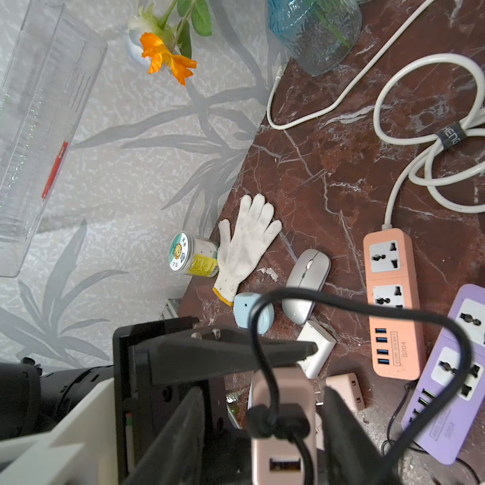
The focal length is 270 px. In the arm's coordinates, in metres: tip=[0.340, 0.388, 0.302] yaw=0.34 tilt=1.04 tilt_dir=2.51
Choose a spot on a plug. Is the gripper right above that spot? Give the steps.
Plug: at (276, 419)
Spot straight below the gripper: (297, 393)
Error right in the picture: about -0.005 m
Error up in the picture: about -0.008 m
Picture right, in the arm's axes = (cos(yaw), sin(yaw)) = (cos(0.34), sin(0.34)) = (0.943, 0.333)
Picture up, in the arm's axes = (-sin(yaw), cos(yaw)) = (-0.333, 0.943)
Move = error right * picture right + error up * picture up = -0.005 * (0.943, 0.333) + (-0.008) * (-0.333, 0.943) = (-0.002, -0.009) m
Goal = tip + move = (0.340, 0.388) + (-0.002, -0.009) = (0.338, 0.379) m
Length of the move = sqrt((-0.002)^2 + (-0.009)^2) = 0.009 m
Lined up (within 0.02 m)? 0.009 < 0.02, so yes
